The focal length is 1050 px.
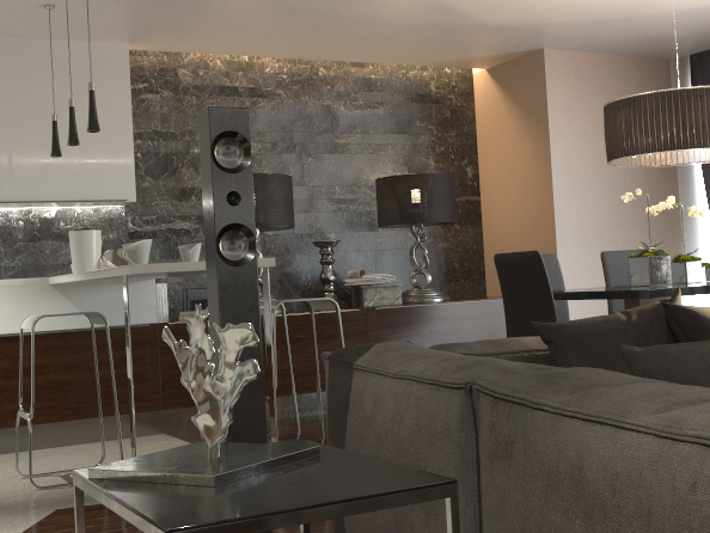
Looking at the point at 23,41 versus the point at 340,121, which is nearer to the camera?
the point at 23,41

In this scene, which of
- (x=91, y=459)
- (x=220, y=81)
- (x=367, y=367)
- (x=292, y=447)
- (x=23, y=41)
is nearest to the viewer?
(x=292, y=447)

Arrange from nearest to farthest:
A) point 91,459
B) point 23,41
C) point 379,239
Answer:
1. point 91,459
2. point 23,41
3. point 379,239

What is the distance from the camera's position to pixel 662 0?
21.0 feet

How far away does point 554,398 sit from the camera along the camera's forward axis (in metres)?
1.65

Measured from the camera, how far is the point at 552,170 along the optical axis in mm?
7601

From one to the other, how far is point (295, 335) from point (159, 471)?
17.0ft

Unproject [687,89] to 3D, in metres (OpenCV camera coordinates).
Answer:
(1.62, -0.86, 5.00)

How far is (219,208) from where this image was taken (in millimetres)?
2292

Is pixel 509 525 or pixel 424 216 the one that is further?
pixel 424 216

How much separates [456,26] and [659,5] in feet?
4.28

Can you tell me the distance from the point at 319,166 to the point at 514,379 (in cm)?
614

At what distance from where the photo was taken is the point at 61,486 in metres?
4.99

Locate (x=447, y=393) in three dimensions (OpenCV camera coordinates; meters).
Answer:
(0.18, 0.24, 2.02)

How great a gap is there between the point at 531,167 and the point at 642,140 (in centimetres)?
272

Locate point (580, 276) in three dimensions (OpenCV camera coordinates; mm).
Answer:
(1667, 75, 7696)

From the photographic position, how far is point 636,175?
317 inches

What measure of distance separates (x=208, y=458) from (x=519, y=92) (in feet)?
21.2

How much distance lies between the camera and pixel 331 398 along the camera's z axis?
9.14 ft

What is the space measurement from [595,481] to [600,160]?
6.69 m

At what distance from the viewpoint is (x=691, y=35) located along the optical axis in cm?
741

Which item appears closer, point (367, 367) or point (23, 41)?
point (367, 367)

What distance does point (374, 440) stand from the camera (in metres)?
2.37
